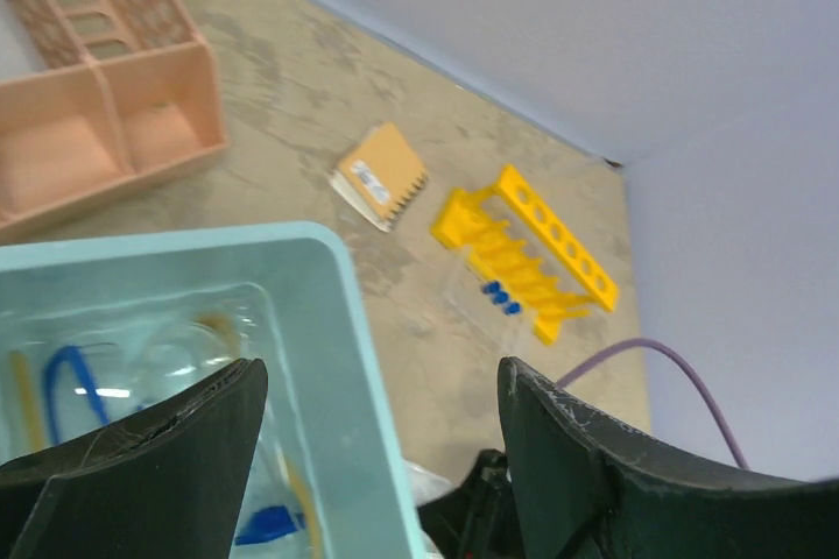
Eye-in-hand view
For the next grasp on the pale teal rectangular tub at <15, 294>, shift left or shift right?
left

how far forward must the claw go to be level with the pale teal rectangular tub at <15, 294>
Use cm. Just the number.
9

